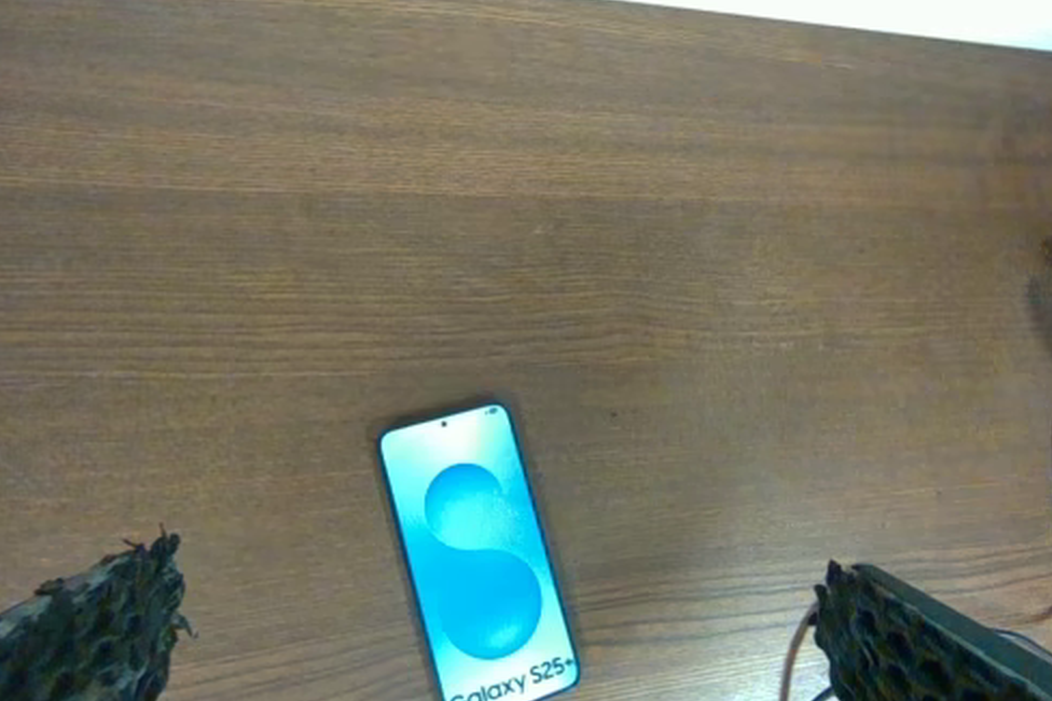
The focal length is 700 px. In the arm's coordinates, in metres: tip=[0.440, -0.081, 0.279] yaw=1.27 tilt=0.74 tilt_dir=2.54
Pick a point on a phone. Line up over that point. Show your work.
Phone: at (494, 620)
Going straight down, the gripper lands at: (364, 543)
Error right in the picture ≈ 0.068 m
Error up in the picture ≈ -0.038 m
Picture right, in the arm's axes = (cos(yaw), sin(yaw)) = (cos(1.27), sin(1.27)) = (0.296, 0.955)
Picture up, in the arm's axes = (-sin(yaw), cos(yaw)) = (-0.955, 0.296)
Move = error right × picture right + error up × picture up = 0.068 × (0.296, 0.955) + (-0.038) × (-0.955, 0.296) = (0.056, 0.054) m
New position = tip + move = (0.440, -0.081) + (0.056, 0.054) = (0.496, -0.027) m
Distance to move = √(0.056² + 0.054²) = 0.078 m
Lined up before moving (within 0.02 m)? 0.078 ≥ 0.02, so no
